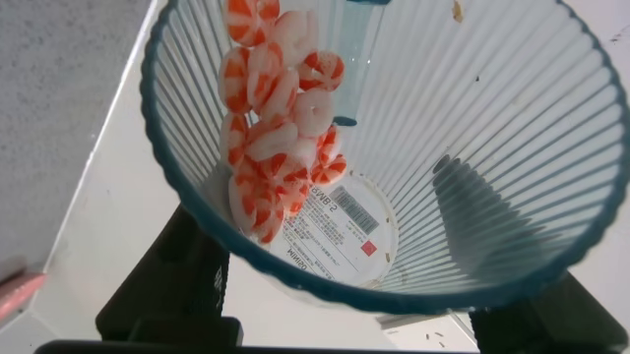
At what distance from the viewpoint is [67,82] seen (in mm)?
263

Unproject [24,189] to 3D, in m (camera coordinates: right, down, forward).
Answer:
(-0.317, 0.010, 0.348)

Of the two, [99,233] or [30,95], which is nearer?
[30,95]

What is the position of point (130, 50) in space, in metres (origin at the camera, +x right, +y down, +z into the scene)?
(-0.171, -0.122, 0.296)

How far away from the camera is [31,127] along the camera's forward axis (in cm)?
27.4

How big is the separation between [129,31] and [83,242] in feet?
1.27

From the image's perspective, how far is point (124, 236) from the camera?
46.6 centimetres

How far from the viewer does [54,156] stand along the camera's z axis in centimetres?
34.4

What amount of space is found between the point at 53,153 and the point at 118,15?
18.3 cm

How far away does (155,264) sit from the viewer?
0.07m

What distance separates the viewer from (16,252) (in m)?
0.47

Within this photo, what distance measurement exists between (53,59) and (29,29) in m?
0.04

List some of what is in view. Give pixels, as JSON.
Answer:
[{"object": "solid", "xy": [276, 128]}, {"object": "cup", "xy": [472, 147]}]

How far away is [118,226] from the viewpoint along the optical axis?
462mm

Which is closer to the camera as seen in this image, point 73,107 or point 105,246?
point 73,107

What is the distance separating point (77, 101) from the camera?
0.30 metres

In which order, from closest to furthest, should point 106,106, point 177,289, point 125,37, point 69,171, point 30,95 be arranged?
point 177,289 < point 30,95 < point 125,37 < point 106,106 < point 69,171

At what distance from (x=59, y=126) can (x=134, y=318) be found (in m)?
0.33
